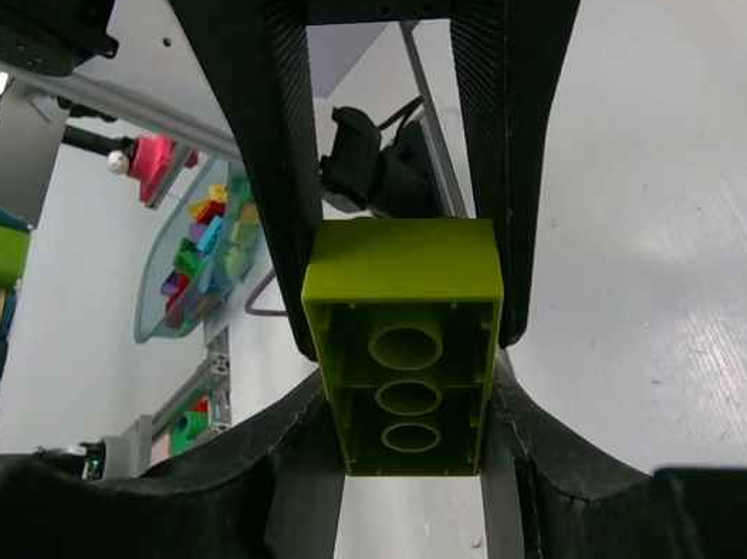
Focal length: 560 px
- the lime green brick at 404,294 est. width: 3.2 centimetres.
